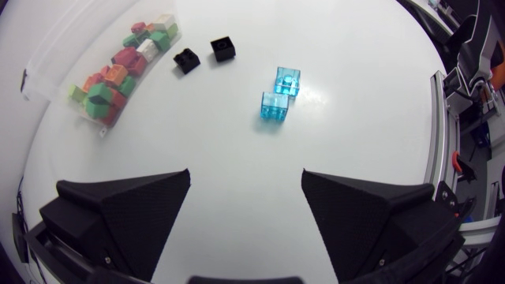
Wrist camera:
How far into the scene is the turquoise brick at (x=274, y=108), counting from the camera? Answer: 8.0 in
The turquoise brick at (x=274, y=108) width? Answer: 1.2 in
